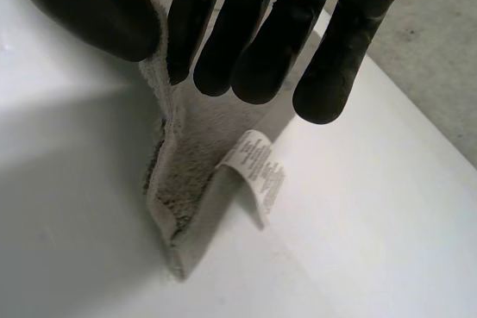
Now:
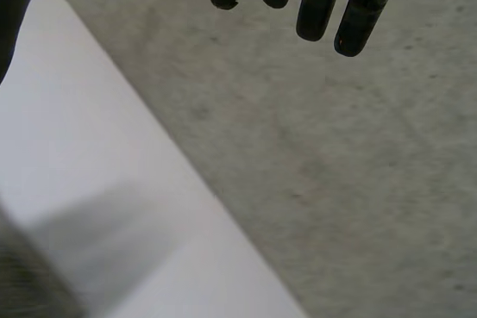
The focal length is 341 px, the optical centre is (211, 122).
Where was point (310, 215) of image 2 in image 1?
out of view
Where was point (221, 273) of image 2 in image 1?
[451, 176]
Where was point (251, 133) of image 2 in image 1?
[469, 49]
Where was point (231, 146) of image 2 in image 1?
[443, 65]
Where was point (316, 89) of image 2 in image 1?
out of view
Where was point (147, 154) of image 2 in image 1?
[366, 74]
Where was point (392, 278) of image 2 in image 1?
out of view
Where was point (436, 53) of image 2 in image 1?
out of view
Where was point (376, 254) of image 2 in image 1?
out of view
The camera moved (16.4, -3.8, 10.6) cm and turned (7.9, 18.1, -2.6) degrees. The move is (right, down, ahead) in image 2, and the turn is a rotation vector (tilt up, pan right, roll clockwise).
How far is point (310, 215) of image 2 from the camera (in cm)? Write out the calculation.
Same point in image 1: out of view, so can't triangulate
Depth: about 53.1 cm
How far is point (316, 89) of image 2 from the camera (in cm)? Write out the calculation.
Same point in image 1: out of view, so can't triangulate
Depth: about 51.5 cm
